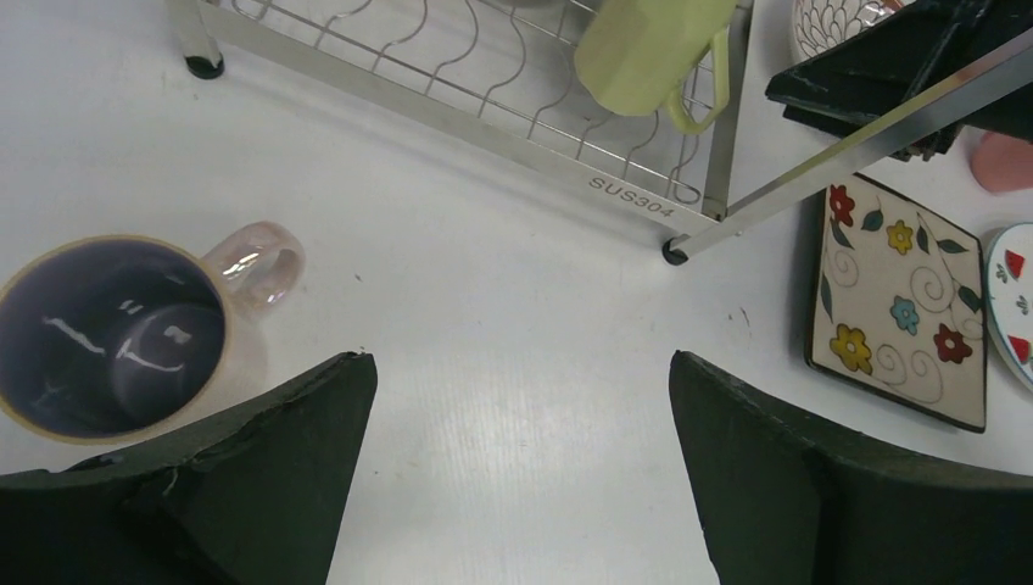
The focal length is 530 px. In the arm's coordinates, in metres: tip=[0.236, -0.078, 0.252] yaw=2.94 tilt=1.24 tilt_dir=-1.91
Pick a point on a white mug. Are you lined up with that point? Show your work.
White mug: at (115, 335)
Spot straight below the gripper: (402, 432)
Error right in the image ≈ -0.165 m
Error up in the image ≈ 0.045 m
Image right, in the arm's axes = (cos(yaw), sin(yaw)) = (cos(2.94), sin(2.94)) = (-0.980, 0.200)
Image up, in the arm's axes = (-sin(yaw), cos(yaw)) = (-0.200, -0.980)
Move = error right * image right + error up * image up = -0.165 * (-0.980, 0.200) + 0.045 * (-0.200, -0.980) = (0.153, -0.077) m
New position = tip + move = (0.236, -0.078) + (0.153, -0.077) = (0.389, -0.155) m
Distance to move = sqrt(0.153^2 + (-0.077)^2) = 0.171 m
Lined up (within 0.02 m)? 0.171 >= 0.02, so no
